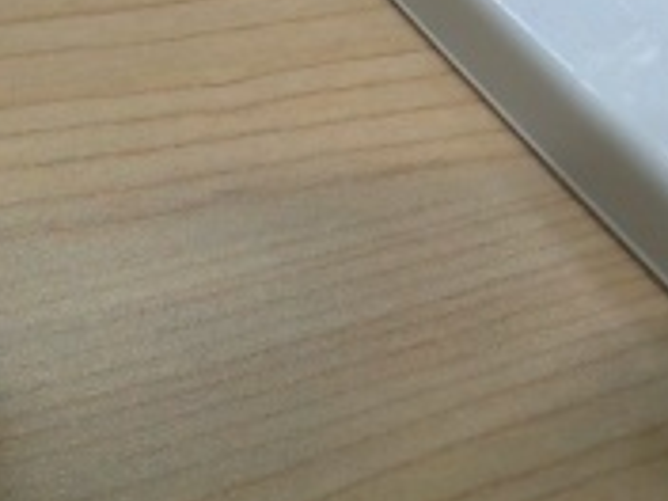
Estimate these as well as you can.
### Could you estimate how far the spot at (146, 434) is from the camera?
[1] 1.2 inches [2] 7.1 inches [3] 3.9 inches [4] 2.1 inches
[3] 3.9 inches

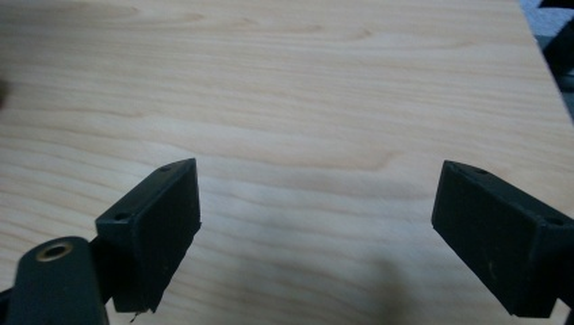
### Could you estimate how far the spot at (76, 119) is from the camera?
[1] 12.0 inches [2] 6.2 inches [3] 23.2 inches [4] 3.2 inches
[2] 6.2 inches

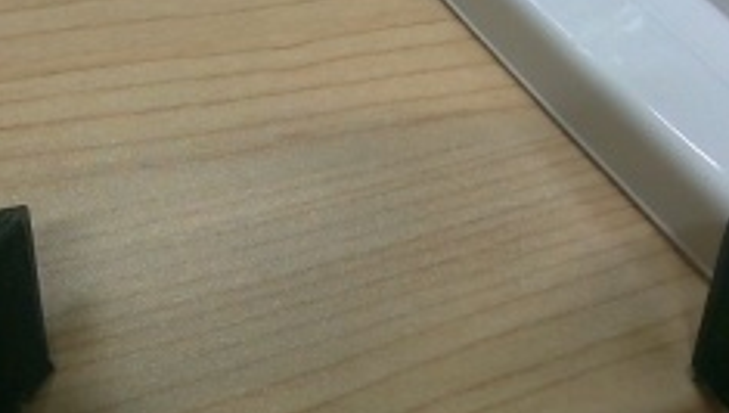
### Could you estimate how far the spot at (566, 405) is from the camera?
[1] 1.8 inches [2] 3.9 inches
[2] 3.9 inches

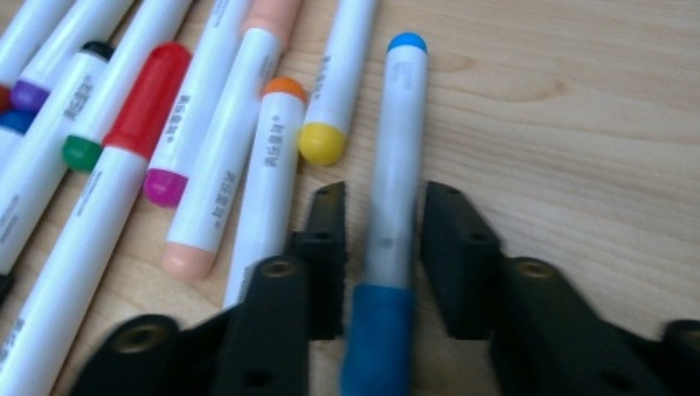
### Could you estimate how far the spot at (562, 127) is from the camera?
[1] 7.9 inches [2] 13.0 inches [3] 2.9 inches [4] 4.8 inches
[4] 4.8 inches

